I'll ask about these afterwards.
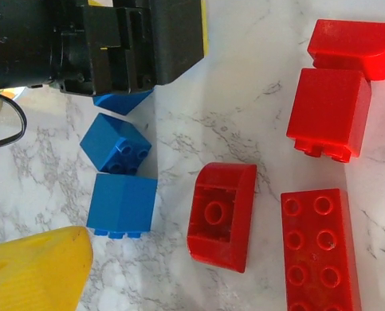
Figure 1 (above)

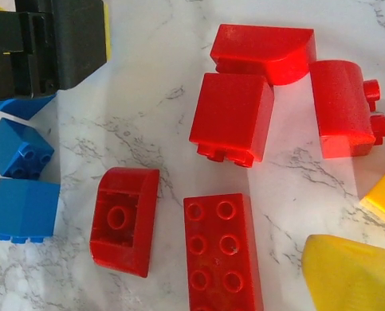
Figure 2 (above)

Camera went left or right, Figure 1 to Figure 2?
right

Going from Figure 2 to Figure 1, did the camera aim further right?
no

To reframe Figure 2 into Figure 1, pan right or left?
left

